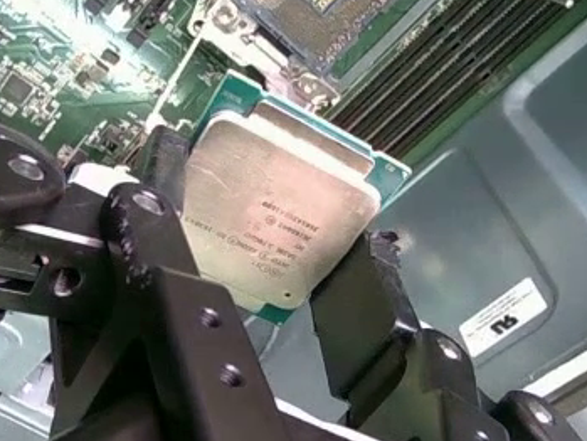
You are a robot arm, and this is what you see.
**What depth does the camera see the point at (200, 298) at?
A) 89mm B) 191mm**
A

**camera to the point at (212, 419) longer than camera to the point at (549, 302)?
A) No B) Yes**
A

**Which is nearest the camera out of the point at (79, 53) and the point at (460, 364)?
A) the point at (79, 53) B) the point at (460, 364)**
B

**Could you estimate how far the point at (468, 24) is from the camera?
A) 287mm B) 94mm C) 502mm D) 164mm**
A

**What's the distance to the point at (510, 76) from the camera position?
A) 716mm B) 304mm C) 198mm D) 467mm**
B

